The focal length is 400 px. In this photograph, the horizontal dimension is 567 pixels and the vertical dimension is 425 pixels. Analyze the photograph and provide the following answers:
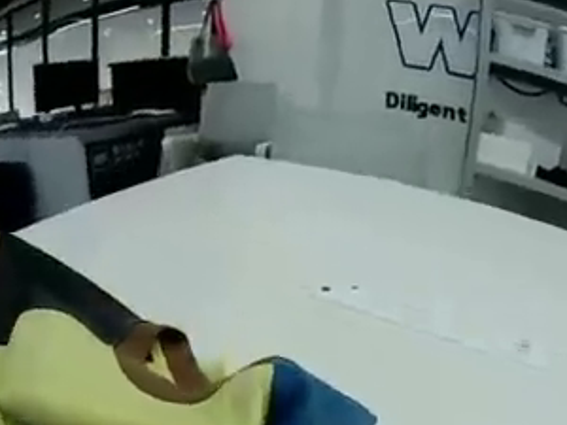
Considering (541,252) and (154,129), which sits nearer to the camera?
(541,252)

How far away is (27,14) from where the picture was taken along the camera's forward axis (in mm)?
3981

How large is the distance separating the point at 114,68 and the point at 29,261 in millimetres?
3813

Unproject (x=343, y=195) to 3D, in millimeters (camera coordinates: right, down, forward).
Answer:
(119, -36, 794)

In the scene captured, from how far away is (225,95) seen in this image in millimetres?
2335

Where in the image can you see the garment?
(106, 399)

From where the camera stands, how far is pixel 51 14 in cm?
384.1

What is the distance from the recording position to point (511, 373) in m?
0.309

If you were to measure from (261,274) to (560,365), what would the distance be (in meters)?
0.351

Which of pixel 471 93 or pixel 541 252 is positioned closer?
pixel 541 252

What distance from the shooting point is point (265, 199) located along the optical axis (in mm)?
733

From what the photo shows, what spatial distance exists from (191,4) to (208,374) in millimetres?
3706

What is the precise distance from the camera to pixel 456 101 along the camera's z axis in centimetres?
230.3

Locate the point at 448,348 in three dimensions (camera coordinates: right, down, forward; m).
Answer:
(0.160, 0.122, 0.340)

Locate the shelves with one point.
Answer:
(560,78)

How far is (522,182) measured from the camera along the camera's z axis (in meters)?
1.684

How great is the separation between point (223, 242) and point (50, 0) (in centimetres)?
503.2

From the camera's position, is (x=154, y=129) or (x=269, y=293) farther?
(x=154, y=129)

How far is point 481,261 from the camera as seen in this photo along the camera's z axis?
0.545m
